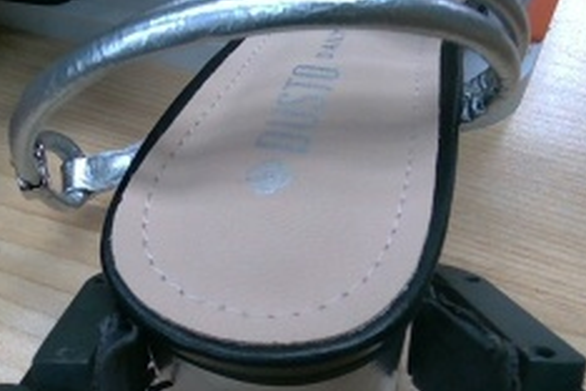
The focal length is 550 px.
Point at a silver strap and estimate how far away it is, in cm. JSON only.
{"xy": [251, 3], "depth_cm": 6.2}
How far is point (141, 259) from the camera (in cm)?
7.0
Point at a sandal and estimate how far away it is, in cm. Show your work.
Pixel: (276, 216)
Endpoints: (39, 80), (443, 238)
Size in pixels = sqrt((443 - 39)^2 + (238 - 80)^2) = 434 px
Physical size ≈ 5.6 cm
Depth = focal length * physical size / size in pixels = 550 * 5.6 / 434 = 7.1 cm
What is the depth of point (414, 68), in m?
0.09
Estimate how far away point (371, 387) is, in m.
0.07
